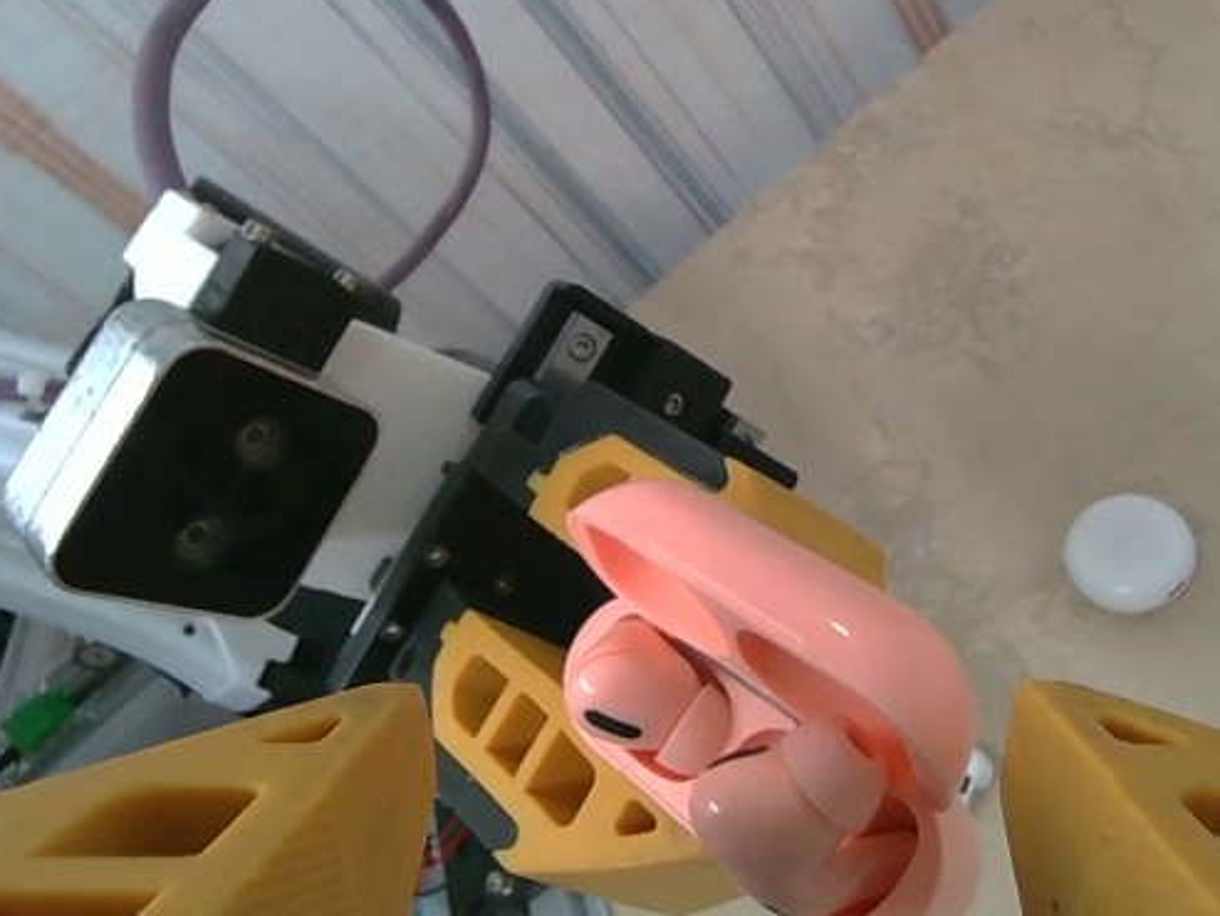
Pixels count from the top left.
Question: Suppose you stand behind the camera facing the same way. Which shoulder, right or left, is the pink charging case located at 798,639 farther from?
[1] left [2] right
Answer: [1]

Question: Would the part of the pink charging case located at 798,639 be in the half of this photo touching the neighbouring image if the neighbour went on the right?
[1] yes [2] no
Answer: [1]

